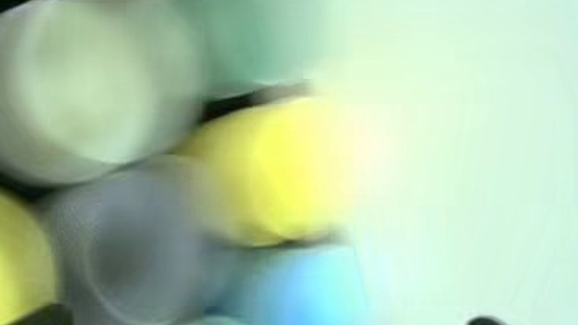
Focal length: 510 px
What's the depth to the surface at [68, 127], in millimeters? 237
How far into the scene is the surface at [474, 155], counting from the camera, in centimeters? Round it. 43
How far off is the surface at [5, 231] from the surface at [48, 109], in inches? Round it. 2
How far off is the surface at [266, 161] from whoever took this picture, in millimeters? 330
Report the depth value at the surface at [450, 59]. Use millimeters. 424
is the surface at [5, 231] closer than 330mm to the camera Yes.
